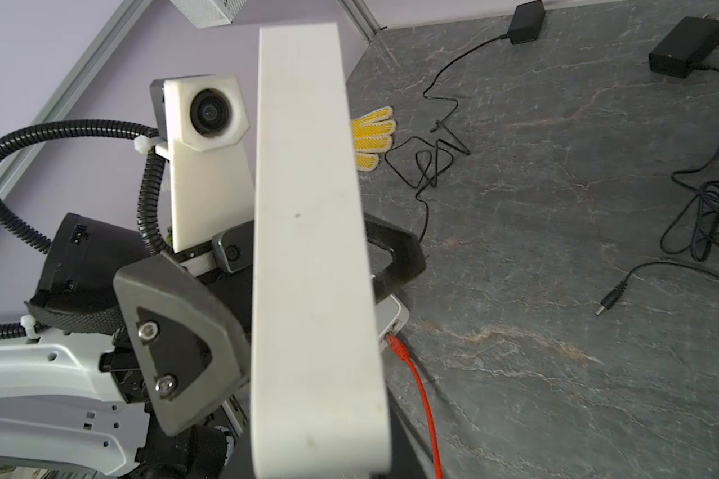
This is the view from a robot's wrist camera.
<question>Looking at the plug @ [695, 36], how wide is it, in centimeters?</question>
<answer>Probably around 4cm.</answer>
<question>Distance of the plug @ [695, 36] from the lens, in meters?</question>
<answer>Estimated at 0.38m.</answer>
